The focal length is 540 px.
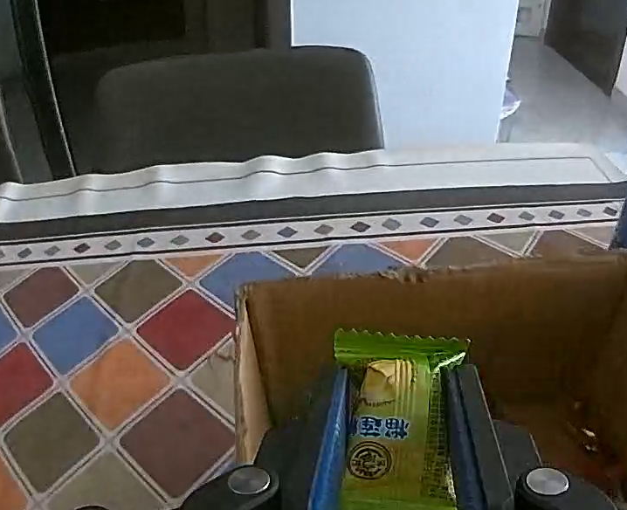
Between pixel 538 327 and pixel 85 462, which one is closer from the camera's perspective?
pixel 538 327

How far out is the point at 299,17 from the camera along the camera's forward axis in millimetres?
1221

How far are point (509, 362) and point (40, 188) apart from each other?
578 mm

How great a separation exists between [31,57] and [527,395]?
150.2cm

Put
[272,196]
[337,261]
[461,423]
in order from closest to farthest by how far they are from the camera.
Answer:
1. [461,423]
2. [337,261]
3. [272,196]

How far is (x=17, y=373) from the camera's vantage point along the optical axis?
1.312 feet

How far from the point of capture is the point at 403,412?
0.367ft

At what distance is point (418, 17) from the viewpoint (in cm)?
123.9

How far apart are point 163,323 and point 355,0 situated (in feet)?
3.41

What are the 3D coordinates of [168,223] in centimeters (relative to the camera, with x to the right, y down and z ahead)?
(-15.1, -3.1, 54.6)

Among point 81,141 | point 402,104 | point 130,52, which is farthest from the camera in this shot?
point 130,52

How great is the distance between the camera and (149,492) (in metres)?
0.33

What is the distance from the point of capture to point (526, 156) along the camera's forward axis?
2.059 ft

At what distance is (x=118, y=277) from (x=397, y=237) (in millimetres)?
271

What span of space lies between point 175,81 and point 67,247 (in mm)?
240

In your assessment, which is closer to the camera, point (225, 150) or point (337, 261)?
point (337, 261)

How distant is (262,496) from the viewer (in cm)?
7.6

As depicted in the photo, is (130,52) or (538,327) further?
(130,52)

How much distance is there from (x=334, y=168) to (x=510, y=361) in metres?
0.36

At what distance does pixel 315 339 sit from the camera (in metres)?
0.28

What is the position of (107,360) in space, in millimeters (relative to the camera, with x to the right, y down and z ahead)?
(-170, 85, 411)

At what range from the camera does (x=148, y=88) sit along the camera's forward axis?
61.8 centimetres

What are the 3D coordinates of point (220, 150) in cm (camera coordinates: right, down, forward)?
(-11.6, -12.7, 64.7)
